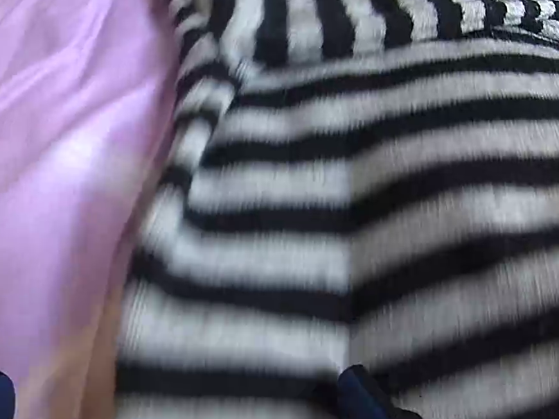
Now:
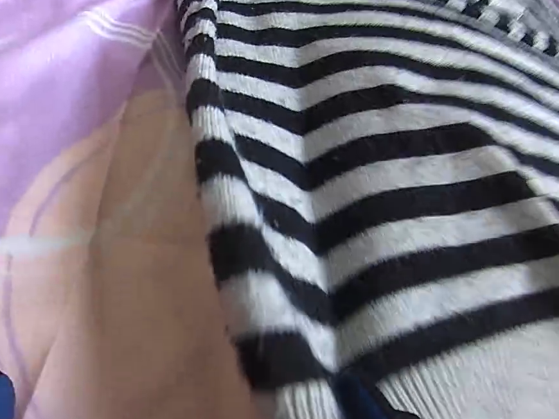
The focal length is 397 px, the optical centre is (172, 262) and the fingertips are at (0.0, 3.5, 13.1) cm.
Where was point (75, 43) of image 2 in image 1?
[52, 190]
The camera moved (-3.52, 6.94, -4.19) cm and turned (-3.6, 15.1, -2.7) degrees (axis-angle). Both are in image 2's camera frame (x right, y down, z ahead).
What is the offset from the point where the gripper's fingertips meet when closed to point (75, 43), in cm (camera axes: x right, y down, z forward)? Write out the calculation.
Match in image 1: (52, 190)
Lens distortion: significant, but it mostly cancels in the depth
With the camera's turn undone = (52, 190) rotated by (3.6, -15.1, 2.7) degrees = (-73, 144)
Shift in x = -73 - 75 = -148 px
Pixels from centre = -73 - 172 = -245 px
Depth = (focal length * move right - pixels from centre * move ahead) / shift = (397 * (-3.52) - (-245) * (-4.19)) / (-148) = (-1397.44 - 1026.55) / (-148) = -2423.99 / (-148) = 16.4 cm
Right of the camera ≈ -4.6 cm
Down from the camera ≈ -10.4 cm
From the fingertips = (right, down, depth) - fingertips = (-4.6, -10.4, 16.4) - (0.0, 3.5, 13.1) = (-4.6, -13.9, 3.3) cm
Would the fingertips close on that exact spot? no
